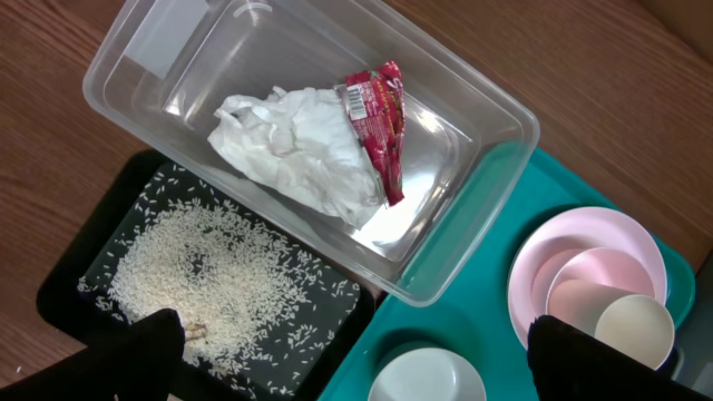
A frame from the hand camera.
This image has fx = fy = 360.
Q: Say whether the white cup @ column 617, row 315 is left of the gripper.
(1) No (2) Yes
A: 1
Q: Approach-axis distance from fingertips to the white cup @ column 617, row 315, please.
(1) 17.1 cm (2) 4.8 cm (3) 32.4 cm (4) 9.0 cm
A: 1
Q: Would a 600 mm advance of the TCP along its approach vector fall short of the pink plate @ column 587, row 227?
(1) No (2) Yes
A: 1
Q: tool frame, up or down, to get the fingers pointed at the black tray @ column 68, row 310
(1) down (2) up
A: 1
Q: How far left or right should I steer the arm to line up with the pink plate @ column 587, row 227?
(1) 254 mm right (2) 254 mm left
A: 1
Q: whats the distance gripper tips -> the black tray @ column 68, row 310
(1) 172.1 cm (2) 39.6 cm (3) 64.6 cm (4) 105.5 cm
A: 2
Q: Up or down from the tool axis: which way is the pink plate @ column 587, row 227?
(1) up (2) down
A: 2
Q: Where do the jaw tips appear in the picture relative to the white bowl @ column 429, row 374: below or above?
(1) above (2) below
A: 1
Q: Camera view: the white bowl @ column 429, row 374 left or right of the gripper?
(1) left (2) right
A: 2
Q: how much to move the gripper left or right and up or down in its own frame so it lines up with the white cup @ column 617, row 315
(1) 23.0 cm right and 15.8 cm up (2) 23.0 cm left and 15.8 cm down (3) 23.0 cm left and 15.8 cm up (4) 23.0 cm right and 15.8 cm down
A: 4
